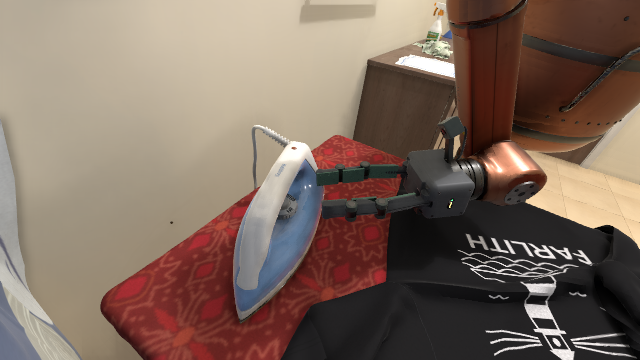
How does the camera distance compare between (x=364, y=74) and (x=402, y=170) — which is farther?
(x=364, y=74)

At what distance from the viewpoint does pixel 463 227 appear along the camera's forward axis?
471 millimetres

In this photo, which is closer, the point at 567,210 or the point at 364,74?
the point at 364,74

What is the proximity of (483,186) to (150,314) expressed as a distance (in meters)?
0.450

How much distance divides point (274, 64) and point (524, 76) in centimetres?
59.1

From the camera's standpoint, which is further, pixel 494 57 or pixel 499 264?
pixel 499 264

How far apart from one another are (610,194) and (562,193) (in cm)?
41.3

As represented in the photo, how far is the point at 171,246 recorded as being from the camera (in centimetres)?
67.3

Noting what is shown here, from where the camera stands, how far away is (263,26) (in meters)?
0.643

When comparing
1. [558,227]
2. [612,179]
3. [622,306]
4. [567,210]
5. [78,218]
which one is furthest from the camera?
[612,179]

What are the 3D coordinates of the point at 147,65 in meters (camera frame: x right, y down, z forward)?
(-0.295, -0.196, 0.462)

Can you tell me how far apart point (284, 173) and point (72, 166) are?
0.356m

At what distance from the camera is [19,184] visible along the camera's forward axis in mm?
383

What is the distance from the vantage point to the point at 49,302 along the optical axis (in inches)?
18.91

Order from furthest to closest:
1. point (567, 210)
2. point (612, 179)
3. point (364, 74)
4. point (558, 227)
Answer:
point (612, 179), point (567, 210), point (364, 74), point (558, 227)

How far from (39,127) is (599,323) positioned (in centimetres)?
80.0

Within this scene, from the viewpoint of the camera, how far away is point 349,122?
1351 millimetres

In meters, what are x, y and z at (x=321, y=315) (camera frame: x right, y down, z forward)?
(0.002, 0.162, 0.322)

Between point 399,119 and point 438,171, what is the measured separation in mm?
979

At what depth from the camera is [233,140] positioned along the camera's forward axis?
2.328 ft

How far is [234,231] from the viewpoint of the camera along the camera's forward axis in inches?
16.41

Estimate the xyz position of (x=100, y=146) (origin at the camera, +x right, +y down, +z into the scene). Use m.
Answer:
(-0.366, -0.056, 0.451)

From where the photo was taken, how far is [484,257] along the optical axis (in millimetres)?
422
